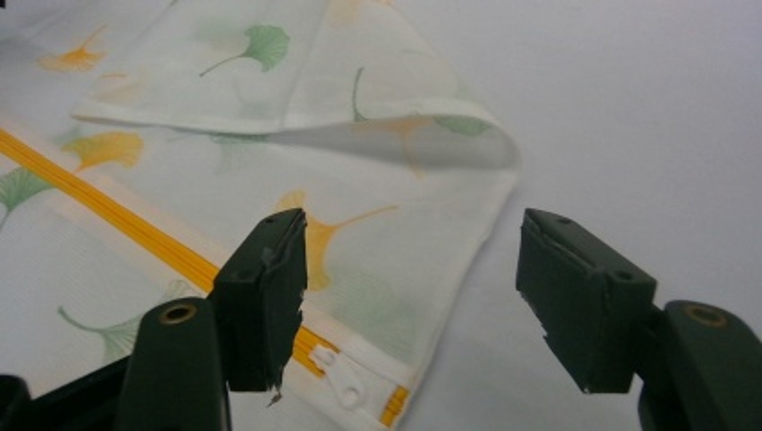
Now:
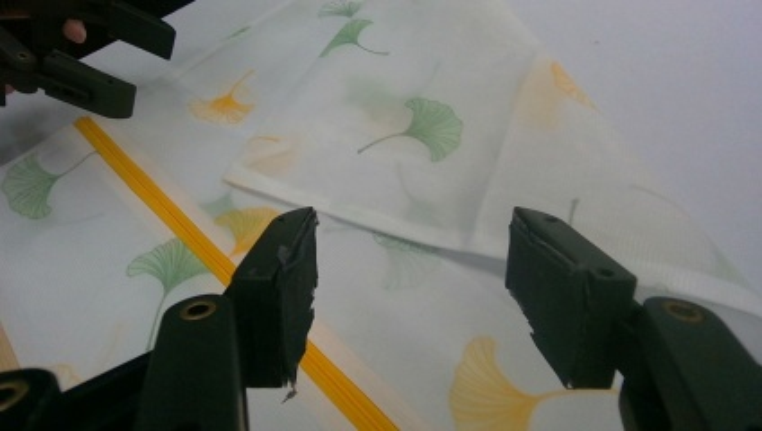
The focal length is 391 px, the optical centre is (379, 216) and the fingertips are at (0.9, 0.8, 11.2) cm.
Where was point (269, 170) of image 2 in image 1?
[115, 100]
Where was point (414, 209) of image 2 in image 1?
[245, 109]
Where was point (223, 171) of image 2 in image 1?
[71, 108]
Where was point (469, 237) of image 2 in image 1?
[284, 118]
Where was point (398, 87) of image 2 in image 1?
[239, 20]
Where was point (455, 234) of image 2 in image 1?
[277, 120]
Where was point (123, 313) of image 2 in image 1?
out of view
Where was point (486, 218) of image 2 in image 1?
[297, 100]
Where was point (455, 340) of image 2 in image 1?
[273, 198]
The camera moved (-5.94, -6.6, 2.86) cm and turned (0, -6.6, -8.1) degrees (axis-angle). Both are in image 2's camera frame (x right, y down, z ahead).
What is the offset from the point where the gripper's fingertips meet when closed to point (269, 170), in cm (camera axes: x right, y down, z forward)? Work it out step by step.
Same point in image 1: (115, 100)
Lens distortion: small
With the camera's turn undone = (115, 100) rotated by (0, 6.6, 8.1) degrees = (193, 77)
Parallax in y = 77 − 170 = -93 px
Pixels from centre = 77 − 216 = -139 px
Depth = (focal length × move down − pixels from centre × move ahead) / parallax = (391 × (-6.6) − (-139) × 2.86) / (-93) = (-2580.6 − (-397.54)) / (-93) = -2183.06 / (-93) = 23.5 cm
Right of the camera = (x − centre x) × depth / focal length = (269 − 379) × 23.5 / 391 = -6.6 cm
Down from the camera = (y − centre y) × depth / focal length = (170 − 216) × 23.5 / 391 = -2.8 cm
Offset = (right, down, depth) − fingertips = (-6.6, -2.8, 23.5) − (0.9, 0.8, 11.2) = (-7.5, -3.6, 12.3) cm
If I closed now, would that point be between the fingertips? no
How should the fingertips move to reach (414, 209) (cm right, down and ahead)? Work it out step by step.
Same point in image 1: (245, 109)
Lens distortion: small
With the camera's turn undone = (245, 109) rotated by (0, 6.6, 8.1) degrees = (309, 98)
Parallax in y = 98 − 209 = -111 px
Pixels from centre = 98 − 216 = -118 px
Depth = (focal length × move down − pixels from centre × move ahead) / parallax = (391 × (-6.6) − (-118) × 2.86) / (-111) = (-2580.6 − (-337.48)) / (-111) = -2243.12 / (-111) = 20.2 cm
Right of the camera = (x − centre x) × depth / focal length = (414 − 379) × 20.2 / 391 = 1.8 cm
Down from the camera = (y − centre y) × depth / focal length = (209 − 216) × 20.2 / 391 = -0.4 cm
Offset = (right, down, depth) − fingertips = (1.8, -0.4, 20.2) − (0.9, 0.8, 11.2) = (0.9, -1.2, 9.0) cm
If I closed now, would that point be between the fingertips? no
